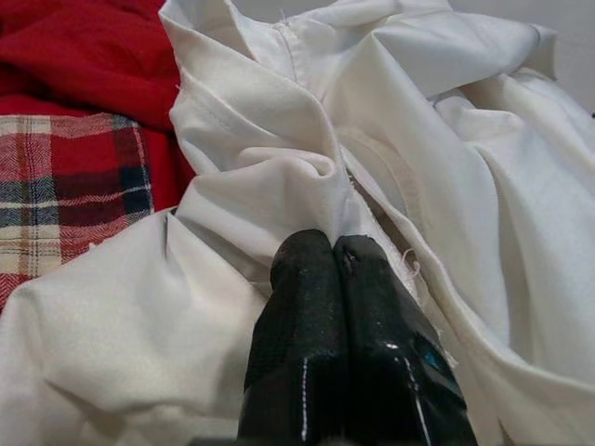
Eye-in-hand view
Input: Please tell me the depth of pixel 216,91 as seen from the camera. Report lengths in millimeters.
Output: about 122 millimeters
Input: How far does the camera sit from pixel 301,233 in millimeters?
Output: about 97 millimeters
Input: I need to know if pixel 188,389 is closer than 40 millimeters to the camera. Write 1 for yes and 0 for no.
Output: 0
